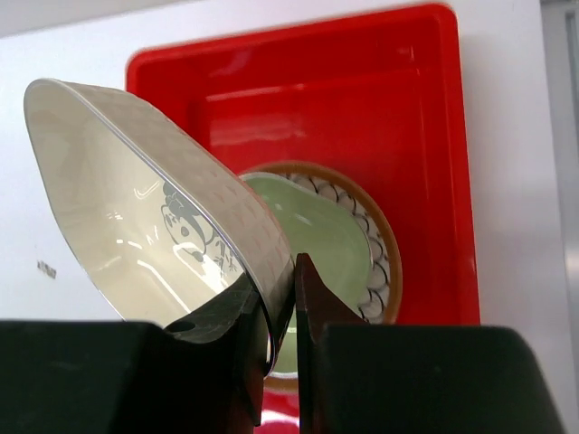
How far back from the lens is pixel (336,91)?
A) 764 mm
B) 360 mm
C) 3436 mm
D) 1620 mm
B)

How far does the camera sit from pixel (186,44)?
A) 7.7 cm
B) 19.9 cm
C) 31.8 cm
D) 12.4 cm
C)

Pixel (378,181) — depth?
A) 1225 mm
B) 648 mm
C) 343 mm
C)

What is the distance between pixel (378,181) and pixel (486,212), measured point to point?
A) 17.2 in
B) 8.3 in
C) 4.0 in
C)

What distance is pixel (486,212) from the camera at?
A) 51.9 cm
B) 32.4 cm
B)

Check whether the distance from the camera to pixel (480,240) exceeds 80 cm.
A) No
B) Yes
A)

